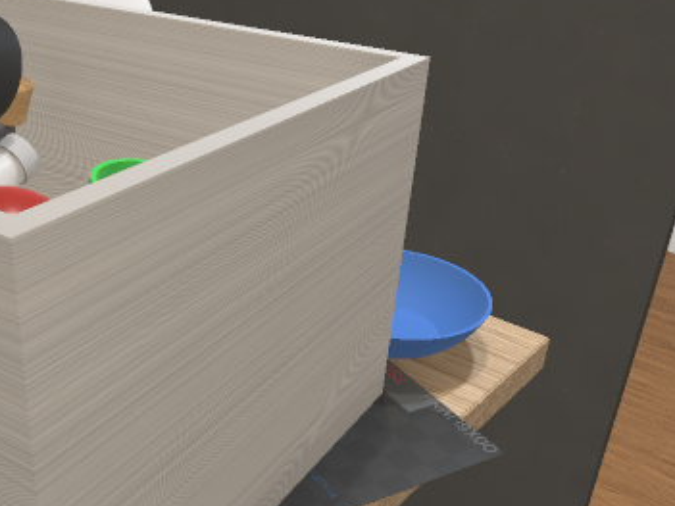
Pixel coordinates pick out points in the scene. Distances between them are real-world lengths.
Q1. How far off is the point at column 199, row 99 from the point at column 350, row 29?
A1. 448 millimetres

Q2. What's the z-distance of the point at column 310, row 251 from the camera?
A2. 403 millimetres

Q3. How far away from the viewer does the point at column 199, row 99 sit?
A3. 538 millimetres

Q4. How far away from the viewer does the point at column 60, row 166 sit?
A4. 619 millimetres

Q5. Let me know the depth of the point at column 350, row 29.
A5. 949 millimetres

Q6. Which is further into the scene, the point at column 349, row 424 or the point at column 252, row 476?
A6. The point at column 349, row 424

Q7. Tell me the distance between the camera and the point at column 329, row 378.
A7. 472 millimetres

